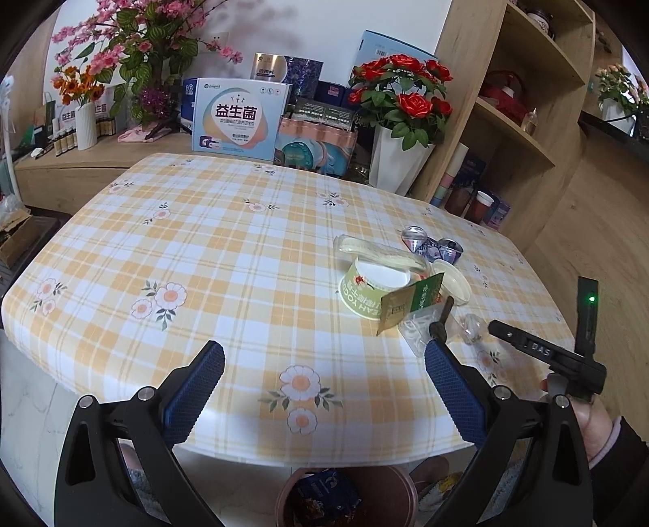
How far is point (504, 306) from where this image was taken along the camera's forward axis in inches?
15.82

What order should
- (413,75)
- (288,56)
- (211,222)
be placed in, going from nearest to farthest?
(211,222) < (413,75) < (288,56)

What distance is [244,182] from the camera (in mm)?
475

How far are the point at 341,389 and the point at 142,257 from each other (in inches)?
11.59

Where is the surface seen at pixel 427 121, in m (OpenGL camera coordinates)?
(0.261, 0.371, -0.504)

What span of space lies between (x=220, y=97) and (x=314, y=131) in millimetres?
298

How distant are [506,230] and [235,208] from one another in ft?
3.032

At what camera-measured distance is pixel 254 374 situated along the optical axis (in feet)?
0.700

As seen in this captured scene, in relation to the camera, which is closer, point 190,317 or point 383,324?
point 190,317

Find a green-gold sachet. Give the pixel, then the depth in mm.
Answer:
(410,302), 289 mm

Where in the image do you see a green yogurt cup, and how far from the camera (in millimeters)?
[371,286], 278 millimeters

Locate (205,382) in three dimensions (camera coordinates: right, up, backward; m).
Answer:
(-0.048, -0.046, -0.086)

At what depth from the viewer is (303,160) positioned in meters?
0.597

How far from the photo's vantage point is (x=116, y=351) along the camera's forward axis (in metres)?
0.176

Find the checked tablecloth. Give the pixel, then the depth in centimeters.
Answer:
(227,260), 31.0 centimeters

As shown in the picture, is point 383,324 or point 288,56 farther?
point 288,56

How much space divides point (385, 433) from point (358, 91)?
734mm

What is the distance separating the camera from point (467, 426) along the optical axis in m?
0.064

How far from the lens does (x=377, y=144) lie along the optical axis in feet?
2.010

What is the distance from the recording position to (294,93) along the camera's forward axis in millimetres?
624

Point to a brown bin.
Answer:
[347, 497]
